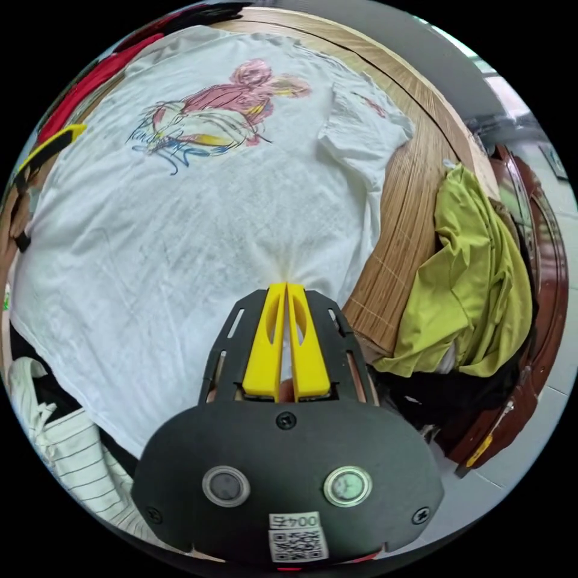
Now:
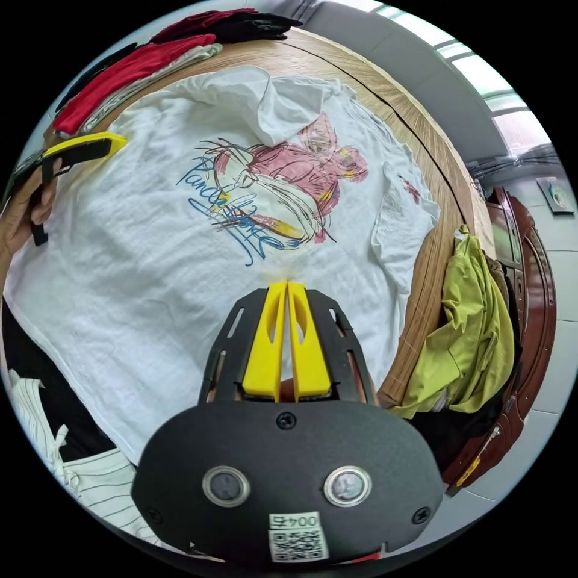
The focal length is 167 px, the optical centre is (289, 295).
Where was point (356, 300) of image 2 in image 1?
[306, 197]
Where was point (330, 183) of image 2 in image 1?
[260, 100]
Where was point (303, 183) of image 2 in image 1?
[229, 105]
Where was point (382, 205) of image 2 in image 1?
[330, 111]
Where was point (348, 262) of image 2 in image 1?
[289, 159]
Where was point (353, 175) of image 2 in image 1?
[290, 93]
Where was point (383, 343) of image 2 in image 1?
[352, 250]
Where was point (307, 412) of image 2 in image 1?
on the gripper
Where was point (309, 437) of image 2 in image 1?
on the gripper
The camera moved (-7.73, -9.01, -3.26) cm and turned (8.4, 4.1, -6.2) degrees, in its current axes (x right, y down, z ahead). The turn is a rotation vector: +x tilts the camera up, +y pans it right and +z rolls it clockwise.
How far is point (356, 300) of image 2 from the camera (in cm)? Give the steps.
In image 1: (306, 197)
Lens distortion: too large to triangulate
Depth ~ 21.7 cm
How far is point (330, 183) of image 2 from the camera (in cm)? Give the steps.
In image 1: (260, 100)
Lens distortion: too large to triangulate
Depth ~ 19.9 cm
